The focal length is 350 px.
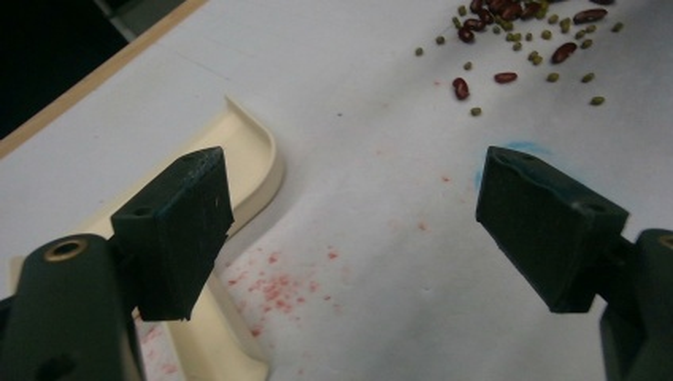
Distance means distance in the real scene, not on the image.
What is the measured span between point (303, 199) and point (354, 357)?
88mm

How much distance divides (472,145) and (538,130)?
0.033 meters

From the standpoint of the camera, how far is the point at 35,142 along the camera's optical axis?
32.8cm

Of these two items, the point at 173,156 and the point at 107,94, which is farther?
the point at 107,94

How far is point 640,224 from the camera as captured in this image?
0.455ft

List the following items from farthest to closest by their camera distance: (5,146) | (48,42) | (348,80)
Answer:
(48,42) > (5,146) > (348,80)

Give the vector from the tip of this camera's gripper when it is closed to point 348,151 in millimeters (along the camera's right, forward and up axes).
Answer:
(2, 98, 19)

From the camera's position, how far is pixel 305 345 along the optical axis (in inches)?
5.97

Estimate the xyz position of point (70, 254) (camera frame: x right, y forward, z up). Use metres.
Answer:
(-0.052, 0.067, -0.013)

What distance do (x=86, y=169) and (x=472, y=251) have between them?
11.64 inches

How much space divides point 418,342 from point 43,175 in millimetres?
329

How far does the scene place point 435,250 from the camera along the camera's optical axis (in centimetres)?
15.8

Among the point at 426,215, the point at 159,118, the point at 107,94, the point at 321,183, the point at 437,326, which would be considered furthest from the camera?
the point at 107,94

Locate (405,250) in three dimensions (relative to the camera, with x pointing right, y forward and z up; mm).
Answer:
(32, 162, -28)

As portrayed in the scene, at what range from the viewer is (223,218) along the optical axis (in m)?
0.100

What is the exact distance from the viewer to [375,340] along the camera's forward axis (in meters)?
0.144

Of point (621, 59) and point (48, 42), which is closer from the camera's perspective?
point (621, 59)

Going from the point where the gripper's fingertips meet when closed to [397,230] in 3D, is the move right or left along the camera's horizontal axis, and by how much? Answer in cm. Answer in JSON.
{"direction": "right", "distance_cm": 2.5}

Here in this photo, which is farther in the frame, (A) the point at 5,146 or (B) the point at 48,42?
(B) the point at 48,42

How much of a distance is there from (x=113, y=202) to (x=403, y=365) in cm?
22.0

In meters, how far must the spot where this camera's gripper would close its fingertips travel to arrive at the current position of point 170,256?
0.056

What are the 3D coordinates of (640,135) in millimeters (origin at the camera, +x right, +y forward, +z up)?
(141, 159, 26)

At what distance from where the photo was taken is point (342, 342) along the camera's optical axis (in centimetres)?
14.8

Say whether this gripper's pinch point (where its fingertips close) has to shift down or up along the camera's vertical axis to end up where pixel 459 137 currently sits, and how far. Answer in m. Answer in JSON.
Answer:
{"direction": "up", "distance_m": 0.025}

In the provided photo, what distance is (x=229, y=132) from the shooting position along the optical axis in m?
0.246

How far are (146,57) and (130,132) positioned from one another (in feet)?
0.383

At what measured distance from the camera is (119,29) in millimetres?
1383
